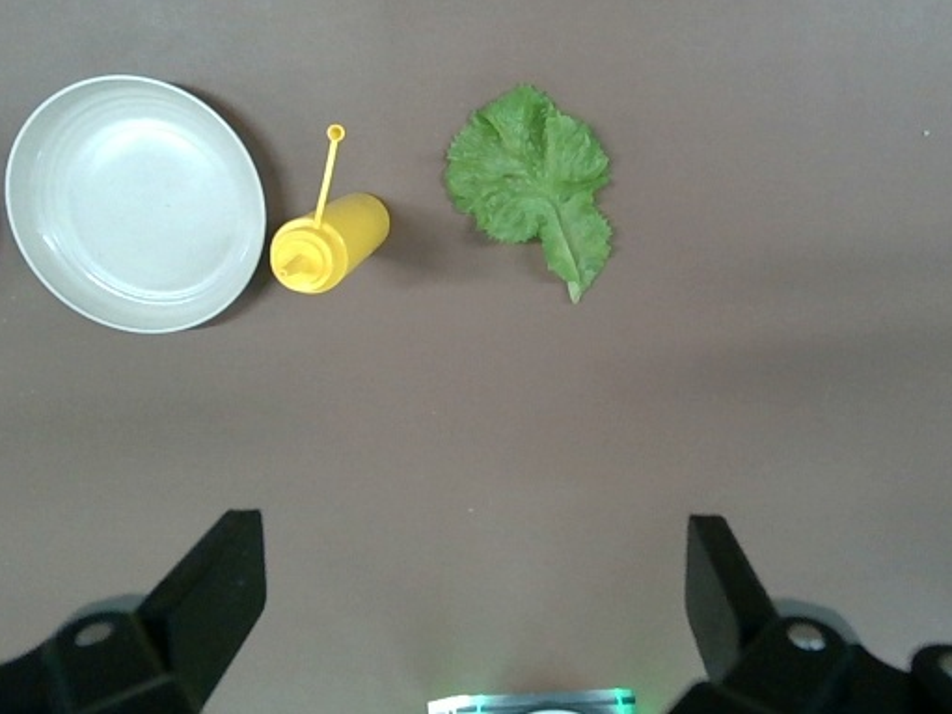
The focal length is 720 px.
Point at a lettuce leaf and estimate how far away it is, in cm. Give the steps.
Location: (528, 164)
Edge pixels: (468, 125), (610, 236)
Apparent span = sqrt((610 - 468)^2 + (236 - 125)^2) = 180 px
Actual span: about 14.1 cm
Depth = focal length * actual span / apparent span = 720 * 14.1 / 180 = 56.4 cm
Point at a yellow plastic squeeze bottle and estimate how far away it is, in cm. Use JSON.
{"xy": [321, 247], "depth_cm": 42.7}
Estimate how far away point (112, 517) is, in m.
0.64
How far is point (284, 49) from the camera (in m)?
0.55
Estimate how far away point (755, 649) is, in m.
0.10
